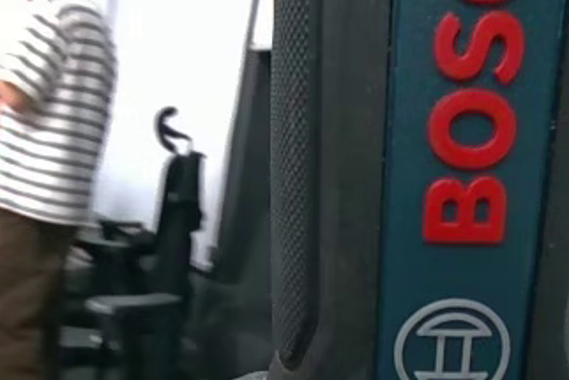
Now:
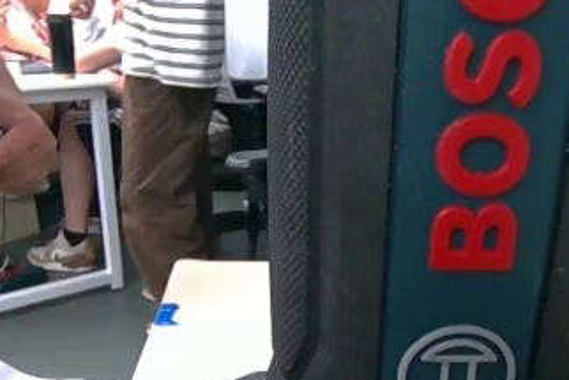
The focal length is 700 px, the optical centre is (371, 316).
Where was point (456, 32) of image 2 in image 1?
moved
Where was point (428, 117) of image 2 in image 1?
moved
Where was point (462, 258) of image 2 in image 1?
moved
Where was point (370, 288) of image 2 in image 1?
moved
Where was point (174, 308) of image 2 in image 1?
out of view
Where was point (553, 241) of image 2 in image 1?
on the gripper
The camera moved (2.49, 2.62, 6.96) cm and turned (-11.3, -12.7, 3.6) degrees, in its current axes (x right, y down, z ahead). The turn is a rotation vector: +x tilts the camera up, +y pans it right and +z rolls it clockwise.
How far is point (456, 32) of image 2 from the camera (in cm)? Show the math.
Same point in image 1: it moved, so can't triangulate
Estimated depth ≈ 5.9 cm
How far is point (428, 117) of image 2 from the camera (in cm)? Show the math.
Same point in image 1: it moved, so can't triangulate
Estimated depth ≈ 6.1 cm
